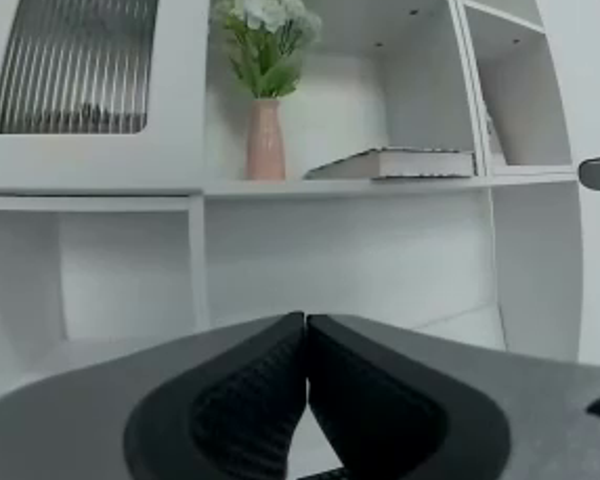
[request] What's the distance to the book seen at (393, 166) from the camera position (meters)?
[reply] It's roughly 0.369 m from the lens.
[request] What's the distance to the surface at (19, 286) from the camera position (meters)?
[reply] It's roughly 0.362 m from the lens.
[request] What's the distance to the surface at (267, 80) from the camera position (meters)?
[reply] It's roughly 0.407 m from the lens.
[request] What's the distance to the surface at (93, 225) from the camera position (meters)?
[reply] It's roughly 0.506 m from the lens.
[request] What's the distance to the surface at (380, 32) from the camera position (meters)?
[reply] It's roughly 0.505 m from the lens.
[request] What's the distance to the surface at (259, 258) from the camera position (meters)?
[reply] It's roughly 0.584 m from the lens.
